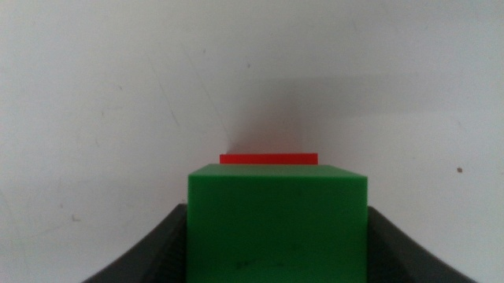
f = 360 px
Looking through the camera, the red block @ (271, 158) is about 208 mm away.
